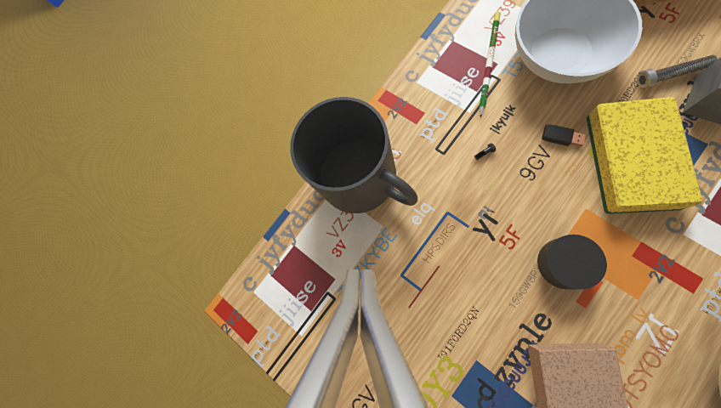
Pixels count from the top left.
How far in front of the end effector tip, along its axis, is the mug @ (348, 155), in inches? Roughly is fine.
11 inches.

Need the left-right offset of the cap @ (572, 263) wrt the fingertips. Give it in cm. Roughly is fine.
Right 19 centimeters.

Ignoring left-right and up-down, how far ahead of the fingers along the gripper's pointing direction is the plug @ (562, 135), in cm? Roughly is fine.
24 centimeters.

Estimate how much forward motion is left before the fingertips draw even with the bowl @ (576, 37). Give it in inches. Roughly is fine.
13 inches.

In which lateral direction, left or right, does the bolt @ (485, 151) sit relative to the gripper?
Right.

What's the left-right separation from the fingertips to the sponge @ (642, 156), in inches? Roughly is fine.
Right 10 inches.

